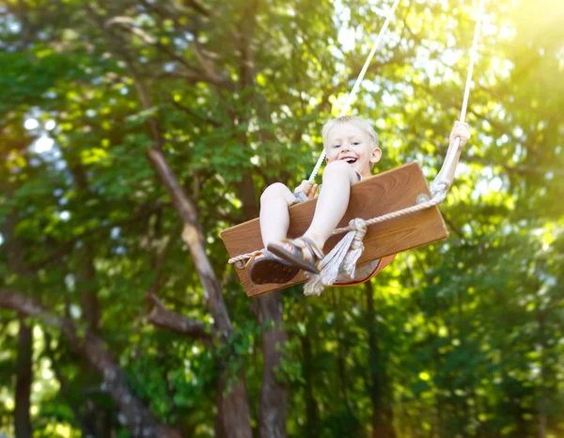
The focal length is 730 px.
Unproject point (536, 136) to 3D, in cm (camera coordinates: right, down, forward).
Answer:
(335, -108, 966)

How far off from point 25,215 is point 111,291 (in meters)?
1.49

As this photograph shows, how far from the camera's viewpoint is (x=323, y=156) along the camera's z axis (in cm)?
345

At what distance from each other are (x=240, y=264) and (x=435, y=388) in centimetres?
850

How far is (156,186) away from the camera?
953 centimetres

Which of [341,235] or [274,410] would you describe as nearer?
[341,235]

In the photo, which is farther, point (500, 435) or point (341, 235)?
point (500, 435)

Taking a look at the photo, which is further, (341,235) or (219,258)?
(219,258)

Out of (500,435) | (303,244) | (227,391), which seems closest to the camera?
(303,244)

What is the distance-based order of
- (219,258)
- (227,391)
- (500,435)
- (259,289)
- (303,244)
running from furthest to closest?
1. (500,435)
2. (219,258)
3. (227,391)
4. (259,289)
5. (303,244)

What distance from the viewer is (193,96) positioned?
31.2 feet

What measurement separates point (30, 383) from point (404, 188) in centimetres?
987

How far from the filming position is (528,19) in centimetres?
823

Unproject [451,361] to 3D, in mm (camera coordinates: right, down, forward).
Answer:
(2215, 1859, 9586)

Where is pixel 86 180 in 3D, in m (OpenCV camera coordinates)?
(-2.59, -0.50, 9.70)

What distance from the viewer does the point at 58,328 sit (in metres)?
9.09

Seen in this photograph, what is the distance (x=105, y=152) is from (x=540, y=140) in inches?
223

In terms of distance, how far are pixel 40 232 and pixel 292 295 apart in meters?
3.61

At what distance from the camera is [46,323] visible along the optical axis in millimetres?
9047

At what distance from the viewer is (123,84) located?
8.98 meters

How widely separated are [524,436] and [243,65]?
6945mm

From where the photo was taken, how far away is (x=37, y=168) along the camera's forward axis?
9.45m

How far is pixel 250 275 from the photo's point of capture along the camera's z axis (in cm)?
301
